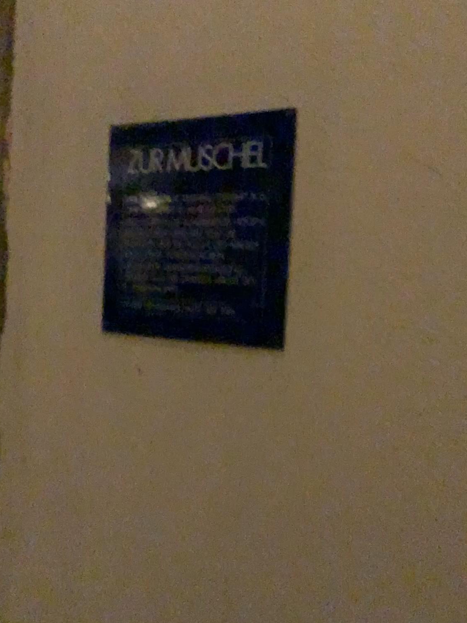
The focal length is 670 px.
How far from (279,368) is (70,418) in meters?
0.34

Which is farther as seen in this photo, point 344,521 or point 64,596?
point 64,596

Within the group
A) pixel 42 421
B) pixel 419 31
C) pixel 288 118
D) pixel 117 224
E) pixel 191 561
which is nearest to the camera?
pixel 419 31

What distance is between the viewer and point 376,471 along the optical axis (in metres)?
0.72

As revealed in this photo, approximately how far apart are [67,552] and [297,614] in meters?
0.36

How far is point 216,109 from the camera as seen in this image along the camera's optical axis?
2.69ft

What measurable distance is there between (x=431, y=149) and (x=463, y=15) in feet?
0.45

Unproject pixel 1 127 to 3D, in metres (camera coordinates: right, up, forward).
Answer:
(-0.36, 0.28, 1.03)

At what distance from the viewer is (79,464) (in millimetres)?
941

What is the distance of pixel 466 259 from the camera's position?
67cm

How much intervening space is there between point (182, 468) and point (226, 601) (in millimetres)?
167

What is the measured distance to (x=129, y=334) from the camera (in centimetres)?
89

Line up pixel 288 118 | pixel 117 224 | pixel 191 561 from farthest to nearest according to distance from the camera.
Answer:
pixel 117 224 → pixel 191 561 → pixel 288 118

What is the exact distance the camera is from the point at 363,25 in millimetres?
725

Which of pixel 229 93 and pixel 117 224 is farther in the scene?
pixel 117 224

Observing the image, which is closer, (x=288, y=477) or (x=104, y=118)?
(x=288, y=477)

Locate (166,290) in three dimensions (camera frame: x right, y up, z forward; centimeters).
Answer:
(-8, 3, 86)

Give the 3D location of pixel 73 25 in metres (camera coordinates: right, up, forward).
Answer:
(-0.23, 0.41, 0.94)

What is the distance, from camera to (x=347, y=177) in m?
0.74

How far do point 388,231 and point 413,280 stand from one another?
0.06 m

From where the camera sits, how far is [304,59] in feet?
2.50

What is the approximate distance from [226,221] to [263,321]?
0.13 m

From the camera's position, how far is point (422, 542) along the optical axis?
27.4 inches
